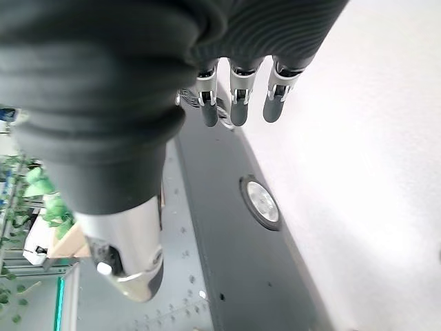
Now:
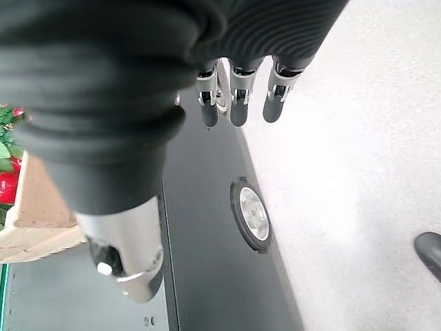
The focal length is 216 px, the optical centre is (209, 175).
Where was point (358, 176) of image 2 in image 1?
[343, 159]
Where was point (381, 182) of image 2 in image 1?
[361, 159]
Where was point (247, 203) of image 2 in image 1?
[255, 193]
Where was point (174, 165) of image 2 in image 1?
[192, 163]
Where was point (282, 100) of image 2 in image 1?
on the gripper
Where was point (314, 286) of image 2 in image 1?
[322, 255]
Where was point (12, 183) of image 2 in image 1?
hidden
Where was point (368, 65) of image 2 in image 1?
[337, 73]
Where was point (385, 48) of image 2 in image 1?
[348, 57]
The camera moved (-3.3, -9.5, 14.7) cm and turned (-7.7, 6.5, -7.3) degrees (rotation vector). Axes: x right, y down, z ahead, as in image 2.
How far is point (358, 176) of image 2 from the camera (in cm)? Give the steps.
Match in image 1: (343, 159)
Lens distortion: small
Corrected for the turn = (343, 159) rotated by (7.7, -6.5, 7.3) degrees = (315, 146)
Parallax in x = 315 - 358 = -43 px
Pixels from centre = 315 - 209 = 106 px
Depth = (focal length * move right - pixels from centre * move ahead) / parallax = (216 * (-3.3) - 106 * 14.7) / (-43) = (-712.8 - 1558.2) / (-43) = -2271 / (-43) = 52.8 cm
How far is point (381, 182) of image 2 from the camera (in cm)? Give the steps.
Match in image 1: (361, 159)
Lens distortion: small
Corrected for the turn = (361, 159) rotated by (7.7, -6.5, 7.3) degrees = (331, 149)
Parallax in x = 331 - 381 = -50 px
Pixels from centre = 331 - 209 = 122 px
Depth = (focal length * move right - pixels from centre * move ahead) / parallax = (216 * (-3.3) - 122 * 14.7) / (-50) = (-712.8 - 1793.4) / (-50) = -2506.2 / (-50) = 50.1 cm
